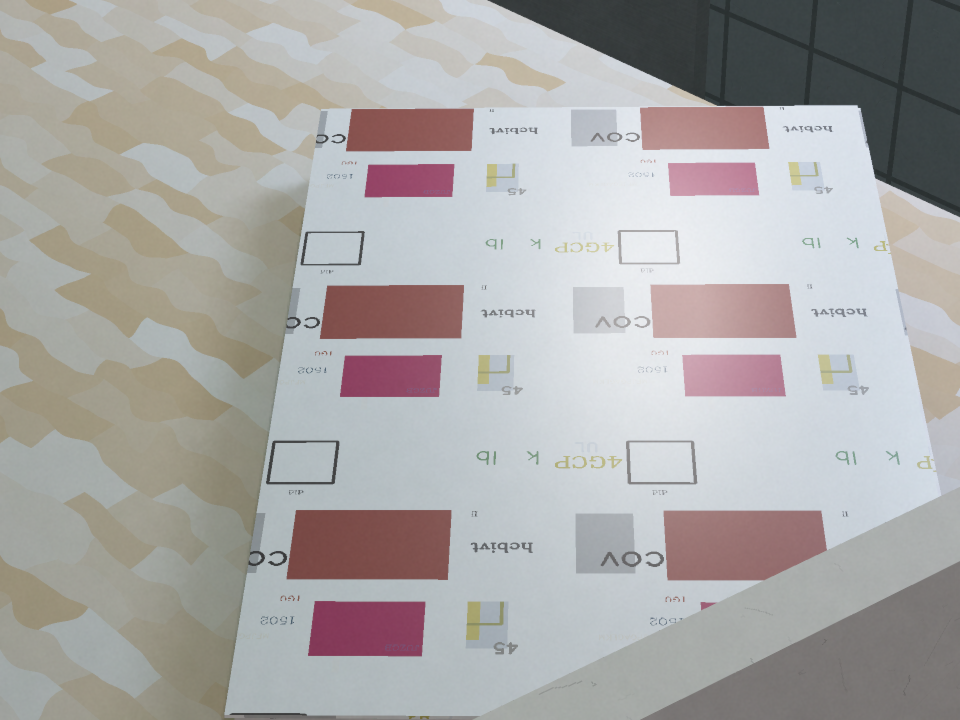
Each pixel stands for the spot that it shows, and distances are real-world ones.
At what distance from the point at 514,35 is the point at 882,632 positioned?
1.275 feet

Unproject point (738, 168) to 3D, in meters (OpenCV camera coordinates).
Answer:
(0.072, -0.054, 0.574)

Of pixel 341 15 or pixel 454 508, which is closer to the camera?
pixel 454 508

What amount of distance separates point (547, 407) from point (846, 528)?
79mm

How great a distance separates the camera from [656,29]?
182.5 centimetres

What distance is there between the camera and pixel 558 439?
0.489 m

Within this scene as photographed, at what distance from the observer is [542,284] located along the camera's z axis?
536 millimetres

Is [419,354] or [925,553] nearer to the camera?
[925,553]

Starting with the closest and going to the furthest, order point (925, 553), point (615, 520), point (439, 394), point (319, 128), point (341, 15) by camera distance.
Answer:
point (925, 553)
point (615, 520)
point (439, 394)
point (319, 128)
point (341, 15)

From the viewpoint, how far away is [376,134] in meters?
0.592

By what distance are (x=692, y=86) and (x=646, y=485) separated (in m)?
1.388

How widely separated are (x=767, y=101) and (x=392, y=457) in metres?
0.642

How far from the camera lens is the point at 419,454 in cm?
48.6

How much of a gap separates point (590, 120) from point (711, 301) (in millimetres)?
90

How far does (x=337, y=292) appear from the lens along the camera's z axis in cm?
53.5

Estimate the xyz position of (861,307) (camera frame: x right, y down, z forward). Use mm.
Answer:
(98, -13, 525)

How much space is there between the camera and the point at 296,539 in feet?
1.527

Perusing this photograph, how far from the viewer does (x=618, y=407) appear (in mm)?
498

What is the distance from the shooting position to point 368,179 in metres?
0.575

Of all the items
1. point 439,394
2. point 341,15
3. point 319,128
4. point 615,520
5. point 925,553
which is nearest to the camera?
point 925,553

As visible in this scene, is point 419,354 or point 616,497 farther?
point 419,354

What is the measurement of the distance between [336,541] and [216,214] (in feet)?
0.543

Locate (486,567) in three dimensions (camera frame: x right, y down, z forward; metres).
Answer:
(0.001, 0.046, 0.457)
